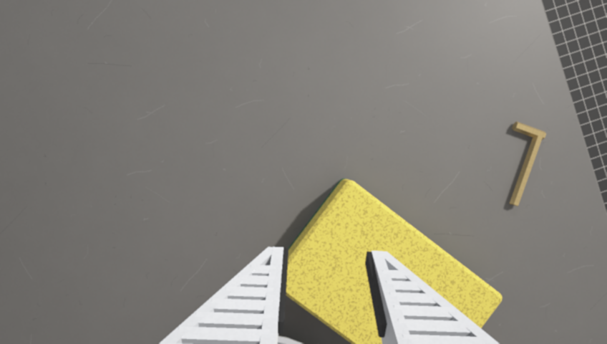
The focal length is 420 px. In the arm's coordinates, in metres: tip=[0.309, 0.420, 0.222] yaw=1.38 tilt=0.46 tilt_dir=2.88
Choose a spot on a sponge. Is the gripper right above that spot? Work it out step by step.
Sponge: pixel (341, 271)
Where the gripper would land: (304, 205)
Offset right in the picture ≈ 0.021 m
Offset up in the picture ≈ -0.033 m
Picture right, in the arm's axes = (cos(yaw), sin(yaw)) = (cos(1.38), sin(1.38)) = (0.190, 0.982)
Picture up, in the arm's axes = (-sin(yaw), cos(yaw)) = (-0.982, 0.190)
Move = offset right · picture right + offset up · picture up = 0.021 · (0.190, 0.982) + (-0.033) · (-0.982, 0.190) = (0.036, 0.014) m
Target = tip + move = (0.309, 0.420) + (0.036, 0.014) = (0.345, 0.434) m
Length of the move = √(0.036² + 0.014²) = 0.039 m
Lined up (within 0.02 m)? 0.039 ≥ 0.02, so no
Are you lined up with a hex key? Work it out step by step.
Hex key: pixel (528, 159)
Where the gripper would land: (304, 205)
Offset right in the picture ≈ 0.138 m
Offset up in the picture ≈ 0.034 m
Picture right, in the arm's axes = (cos(yaw), sin(yaw)) = (cos(1.38), sin(1.38)) = (0.190, 0.982)
Picture up, in the arm's axes = (-sin(yaw), cos(yaw)) = (-0.982, 0.190)
Move = offset right · picture right + offset up · picture up = 0.138 · (0.190, 0.982) + 0.034 · (-0.982, 0.190) = (-0.007, 0.142) m
Target = tip + move = (0.309, 0.420) + (-0.007, 0.142) = (0.302, 0.562) m
Length of the move = √((-0.007)² + 0.142²) = 0.142 m
Lined up (within 0.02 m)? 0.142 ≥ 0.02, so no
